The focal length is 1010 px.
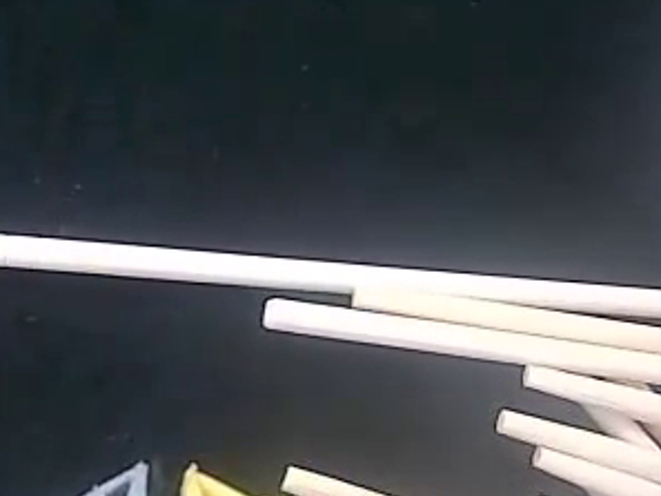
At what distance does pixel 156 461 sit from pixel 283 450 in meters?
0.023

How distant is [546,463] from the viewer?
0.616ft

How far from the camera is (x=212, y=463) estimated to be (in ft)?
0.586

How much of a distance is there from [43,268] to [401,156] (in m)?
0.075

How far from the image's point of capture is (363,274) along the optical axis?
0.197 m

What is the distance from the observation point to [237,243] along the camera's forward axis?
19.6 centimetres

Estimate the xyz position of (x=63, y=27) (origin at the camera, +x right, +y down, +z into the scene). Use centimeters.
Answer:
(-5.4, -4.5, 20.9)

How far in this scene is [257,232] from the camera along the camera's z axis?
19.8cm

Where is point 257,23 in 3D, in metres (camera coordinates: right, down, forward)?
(-0.015, -0.046, 0.216)

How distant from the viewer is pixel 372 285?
196 millimetres

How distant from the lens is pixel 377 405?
18.8 centimetres

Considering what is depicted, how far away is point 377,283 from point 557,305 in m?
0.036

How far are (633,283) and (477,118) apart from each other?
0.046 metres

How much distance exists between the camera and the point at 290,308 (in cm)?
19.2

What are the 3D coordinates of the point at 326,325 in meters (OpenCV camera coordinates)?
(-0.001, 0.015, 0.192)

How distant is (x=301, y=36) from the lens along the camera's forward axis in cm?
21.6

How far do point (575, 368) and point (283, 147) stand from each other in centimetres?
7.1

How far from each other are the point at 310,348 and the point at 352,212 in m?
0.030
